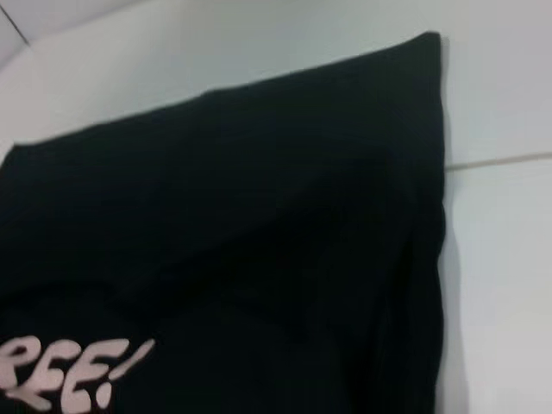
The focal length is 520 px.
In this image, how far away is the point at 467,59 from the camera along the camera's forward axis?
1.472 feet

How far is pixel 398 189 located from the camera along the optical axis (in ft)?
1.154

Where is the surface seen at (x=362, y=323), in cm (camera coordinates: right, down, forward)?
(4.4, 6.2, 28.2)

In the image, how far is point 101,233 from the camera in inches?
18.12

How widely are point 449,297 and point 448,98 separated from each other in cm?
19.5

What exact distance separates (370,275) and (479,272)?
0.059 m

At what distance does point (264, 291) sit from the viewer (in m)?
0.327

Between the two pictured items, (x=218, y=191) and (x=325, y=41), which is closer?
(x=218, y=191)

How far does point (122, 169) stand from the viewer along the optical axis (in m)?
0.532

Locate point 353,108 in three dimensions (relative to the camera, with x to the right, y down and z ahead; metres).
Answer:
(0.063, -0.088, 0.454)

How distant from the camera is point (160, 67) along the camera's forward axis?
0.709 metres

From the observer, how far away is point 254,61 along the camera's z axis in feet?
2.002

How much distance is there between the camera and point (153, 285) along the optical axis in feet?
1.233

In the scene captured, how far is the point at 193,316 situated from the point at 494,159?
223 mm

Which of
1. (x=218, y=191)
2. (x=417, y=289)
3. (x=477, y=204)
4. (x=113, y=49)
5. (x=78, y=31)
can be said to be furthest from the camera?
(x=78, y=31)

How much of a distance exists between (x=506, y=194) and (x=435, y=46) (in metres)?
0.201

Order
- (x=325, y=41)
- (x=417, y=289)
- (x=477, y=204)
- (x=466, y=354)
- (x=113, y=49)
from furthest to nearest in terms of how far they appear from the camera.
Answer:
(x=113, y=49)
(x=325, y=41)
(x=477, y=204)
(x=417, y=289)
(x=466, y=354)

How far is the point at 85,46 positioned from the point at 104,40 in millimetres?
44

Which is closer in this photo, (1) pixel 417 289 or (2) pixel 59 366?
(1) pixel 417 289

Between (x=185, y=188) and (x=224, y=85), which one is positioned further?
(x=224, y=85)

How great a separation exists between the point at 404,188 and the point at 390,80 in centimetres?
15.1

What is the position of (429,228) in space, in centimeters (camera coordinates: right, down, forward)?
(9.0, 1.1, 32.0)

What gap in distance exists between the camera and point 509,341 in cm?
25.6
